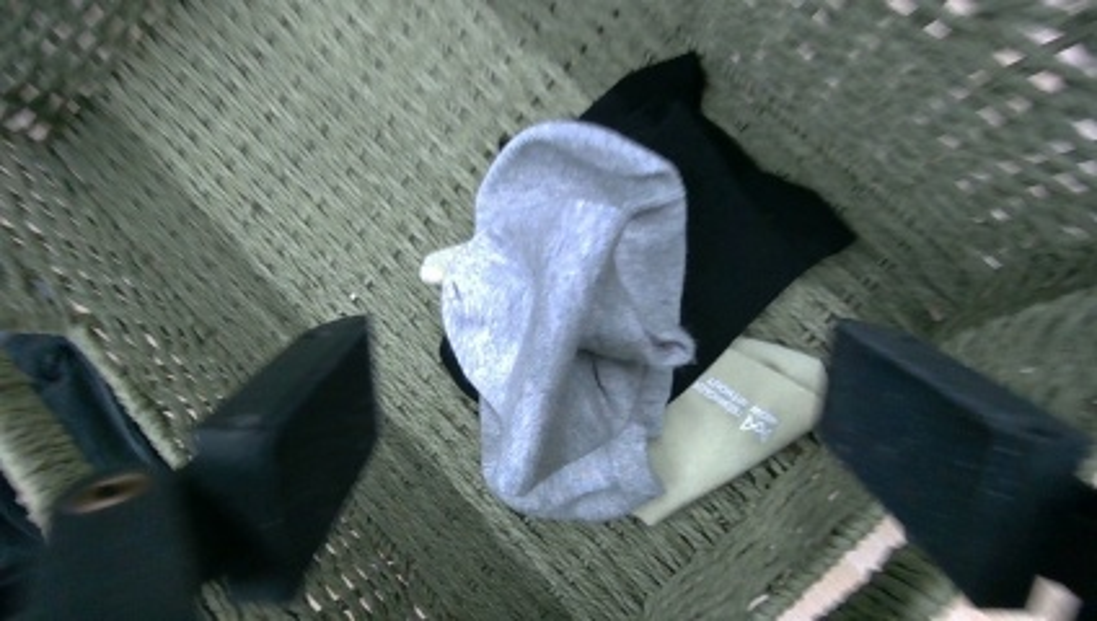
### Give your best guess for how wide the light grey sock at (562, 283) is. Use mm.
83 mm.

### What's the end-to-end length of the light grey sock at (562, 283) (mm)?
140 mm.

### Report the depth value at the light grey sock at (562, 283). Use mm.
140 mm.

